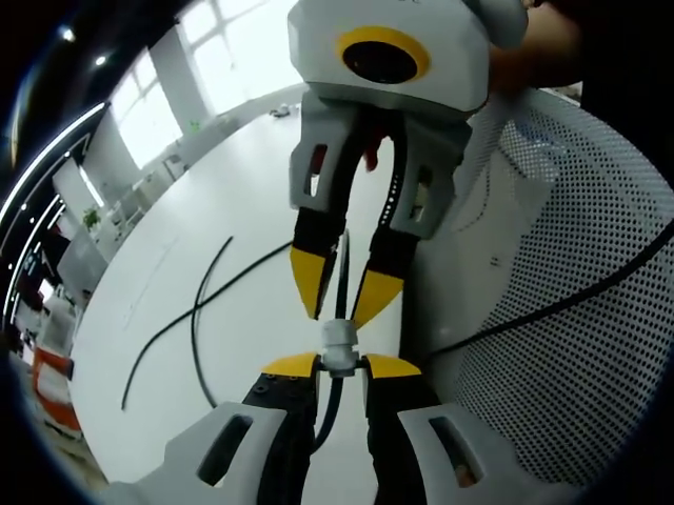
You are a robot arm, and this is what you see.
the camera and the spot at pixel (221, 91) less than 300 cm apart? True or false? True
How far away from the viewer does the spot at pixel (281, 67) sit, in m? 1.565 m
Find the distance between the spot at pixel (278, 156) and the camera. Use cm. 65.6 cm
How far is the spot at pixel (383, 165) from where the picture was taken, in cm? 45.3 cm
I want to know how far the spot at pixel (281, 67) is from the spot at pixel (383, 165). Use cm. 210.5 cm
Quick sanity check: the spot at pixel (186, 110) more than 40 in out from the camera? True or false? True
